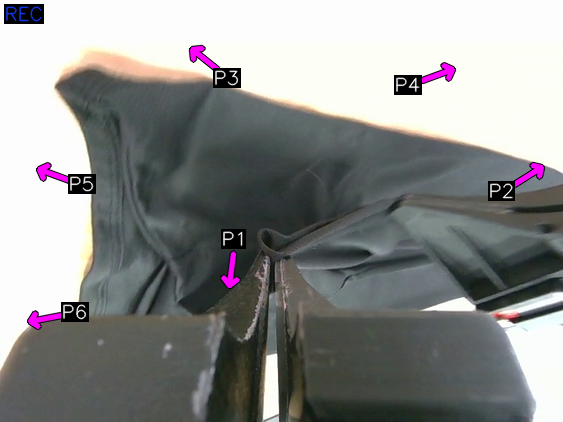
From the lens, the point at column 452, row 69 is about 0.25 m away.
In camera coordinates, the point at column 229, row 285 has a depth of 0.23 m.
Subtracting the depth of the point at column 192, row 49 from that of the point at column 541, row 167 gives 0.26 m.
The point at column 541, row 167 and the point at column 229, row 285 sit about 0.40 m from each other.
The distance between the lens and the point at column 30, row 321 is 0.18 m.
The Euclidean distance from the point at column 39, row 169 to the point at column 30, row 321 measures 0.09 m.
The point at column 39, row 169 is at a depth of 0.15 m.
